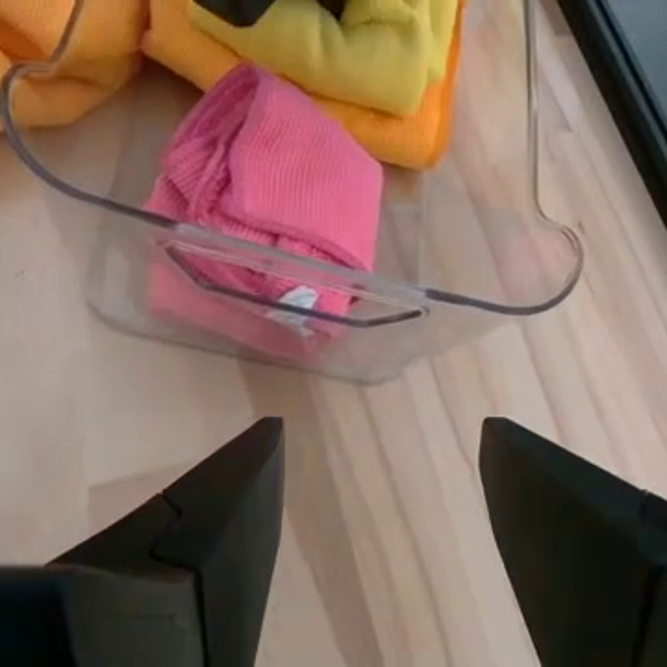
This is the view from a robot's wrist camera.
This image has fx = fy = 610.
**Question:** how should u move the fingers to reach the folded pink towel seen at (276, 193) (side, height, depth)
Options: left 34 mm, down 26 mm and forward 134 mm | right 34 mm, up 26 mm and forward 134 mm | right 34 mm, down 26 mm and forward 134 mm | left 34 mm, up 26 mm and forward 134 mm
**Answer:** left 34 mm, up 26 mm and forward 134 mm

